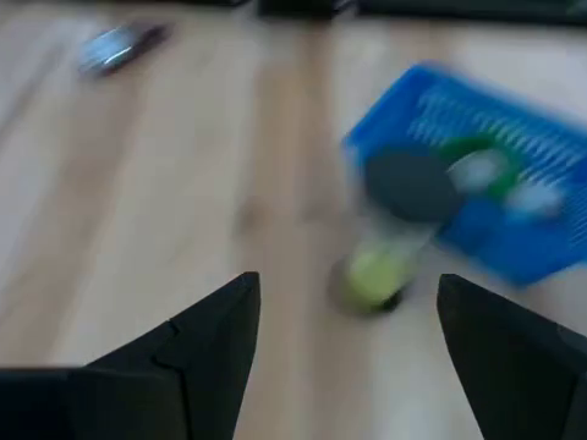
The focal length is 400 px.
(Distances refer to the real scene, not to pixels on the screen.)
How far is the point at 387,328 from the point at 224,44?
0.32 m

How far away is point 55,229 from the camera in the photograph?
0.26 meters

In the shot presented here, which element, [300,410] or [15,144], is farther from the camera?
[15,144]

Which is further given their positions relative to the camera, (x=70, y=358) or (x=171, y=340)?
(x=70, y=358)

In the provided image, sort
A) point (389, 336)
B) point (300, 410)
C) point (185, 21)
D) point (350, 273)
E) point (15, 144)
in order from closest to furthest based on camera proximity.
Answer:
point (300, 410)
point (389, 336)
point (350, 273)
point (15, 144)
point (185, 21)

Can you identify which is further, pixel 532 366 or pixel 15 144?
pixel 15 144

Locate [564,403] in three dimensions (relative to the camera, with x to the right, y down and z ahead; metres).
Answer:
(0.041, 0.028, 0.058)

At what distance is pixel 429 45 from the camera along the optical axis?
1.367 ft

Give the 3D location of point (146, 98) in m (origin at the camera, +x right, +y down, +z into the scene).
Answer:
(-0.125, -0.104, 0.345)

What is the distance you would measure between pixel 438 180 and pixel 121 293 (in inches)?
7.42

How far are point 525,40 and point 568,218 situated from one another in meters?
0.29

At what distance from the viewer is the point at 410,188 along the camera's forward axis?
0.19 m

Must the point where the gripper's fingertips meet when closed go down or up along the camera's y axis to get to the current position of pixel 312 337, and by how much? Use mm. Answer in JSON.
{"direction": "down", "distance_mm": 47}

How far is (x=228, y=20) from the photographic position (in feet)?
1.41

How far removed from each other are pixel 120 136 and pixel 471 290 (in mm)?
297

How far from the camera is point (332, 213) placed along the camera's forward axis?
277mm

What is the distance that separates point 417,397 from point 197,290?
0.14 metres

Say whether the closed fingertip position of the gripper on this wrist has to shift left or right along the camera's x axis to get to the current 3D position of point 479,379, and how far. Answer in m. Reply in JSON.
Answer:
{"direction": "right", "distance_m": 0.024}

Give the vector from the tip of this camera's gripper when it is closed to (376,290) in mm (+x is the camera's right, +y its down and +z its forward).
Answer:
(33, 22, 126)

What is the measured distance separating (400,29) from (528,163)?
231 millimetres

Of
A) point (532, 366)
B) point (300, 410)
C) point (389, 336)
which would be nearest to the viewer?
point (532, 366)

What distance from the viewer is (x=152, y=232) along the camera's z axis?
26.3cm

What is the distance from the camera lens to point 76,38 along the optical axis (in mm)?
395

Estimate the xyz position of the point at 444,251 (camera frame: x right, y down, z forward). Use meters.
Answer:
(0.101, 0.021, 0.261)

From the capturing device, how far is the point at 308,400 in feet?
0.67

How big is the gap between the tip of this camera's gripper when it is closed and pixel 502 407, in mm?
45

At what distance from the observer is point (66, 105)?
33.5cm
